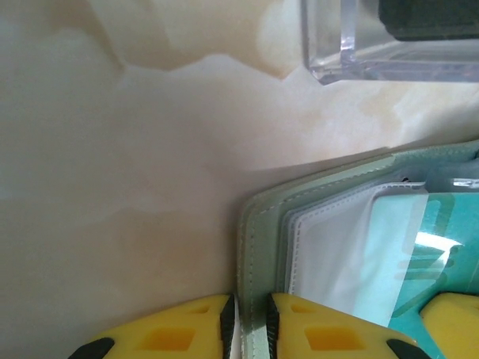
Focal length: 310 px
(1) What side-to-side motion aligns the claw with the teal credit card at (460,251)? Reply in plain English.
Solution: 3.0in to the right, roughly.
(2) Tell me how much farther the gripper must advance to line up with the teal credit card at (460,251). Reply in plain English.
Solution: About 0.9in along the axis.
